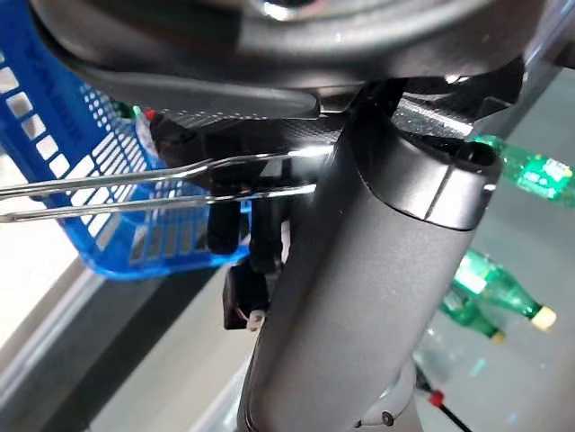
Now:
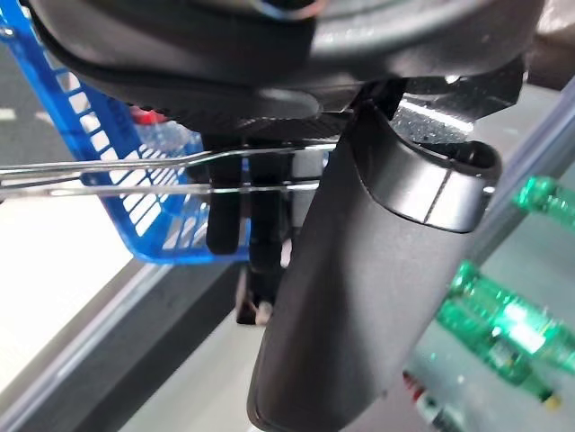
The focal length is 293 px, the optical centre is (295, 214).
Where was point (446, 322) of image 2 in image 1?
hidden
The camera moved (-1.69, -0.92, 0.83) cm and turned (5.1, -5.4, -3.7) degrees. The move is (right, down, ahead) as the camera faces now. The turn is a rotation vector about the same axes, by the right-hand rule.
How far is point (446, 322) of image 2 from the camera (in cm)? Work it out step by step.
Same point in image 1: hidden, so can't triangulate
Depth by eye: about 64.9 cm
